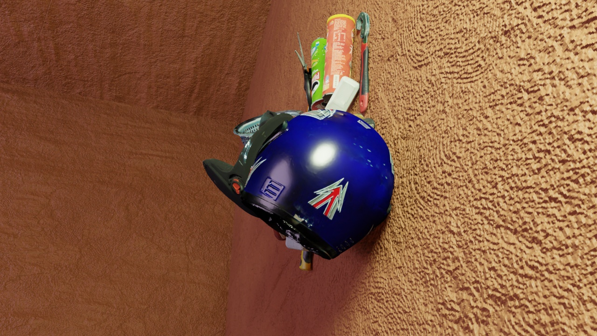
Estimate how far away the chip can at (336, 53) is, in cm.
107.0
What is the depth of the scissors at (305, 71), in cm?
119.8
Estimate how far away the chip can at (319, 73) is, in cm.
118.8
